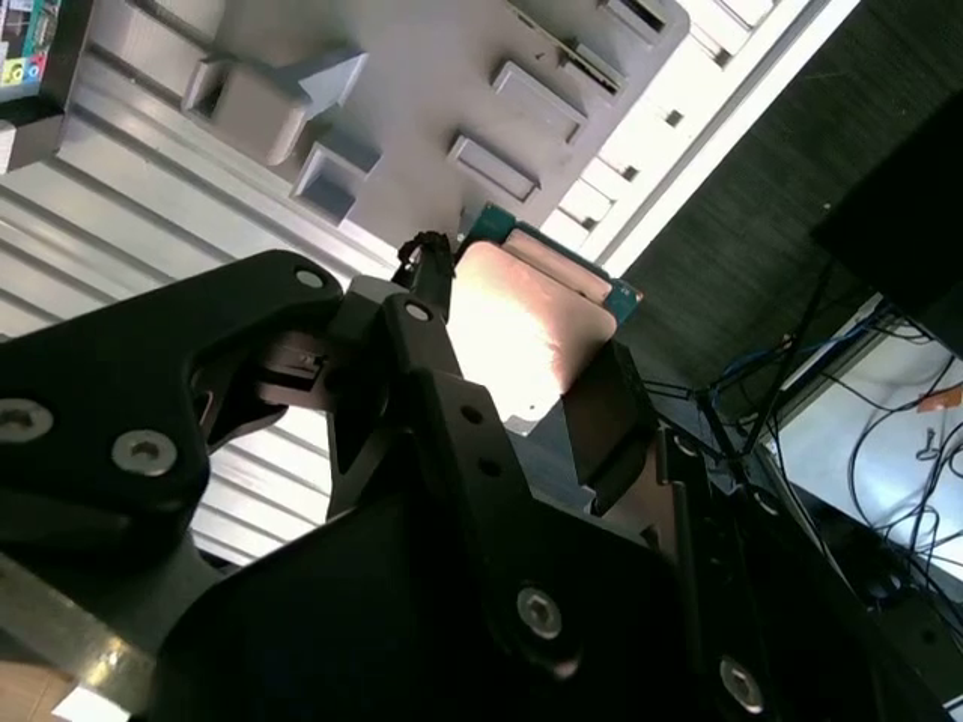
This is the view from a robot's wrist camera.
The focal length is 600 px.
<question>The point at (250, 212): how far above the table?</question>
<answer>0.0 cm</answer>
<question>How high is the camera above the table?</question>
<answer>37.0 cm</answer>
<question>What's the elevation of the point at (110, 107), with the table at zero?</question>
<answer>0.0 cm</answer>
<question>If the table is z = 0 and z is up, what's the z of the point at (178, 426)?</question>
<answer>31.7 cm</answer>
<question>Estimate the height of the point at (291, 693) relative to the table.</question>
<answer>34.2 cm</answer>
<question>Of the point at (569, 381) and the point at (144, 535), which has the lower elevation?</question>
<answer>the point at (569, 381)</answer>
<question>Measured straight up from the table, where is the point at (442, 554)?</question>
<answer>32.0 cm</answer>
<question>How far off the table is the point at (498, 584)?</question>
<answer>32.8 cm</answer>
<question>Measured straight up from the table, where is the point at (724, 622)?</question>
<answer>32.1 cm</answer>
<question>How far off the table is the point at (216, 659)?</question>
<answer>34.0 cm</answer>
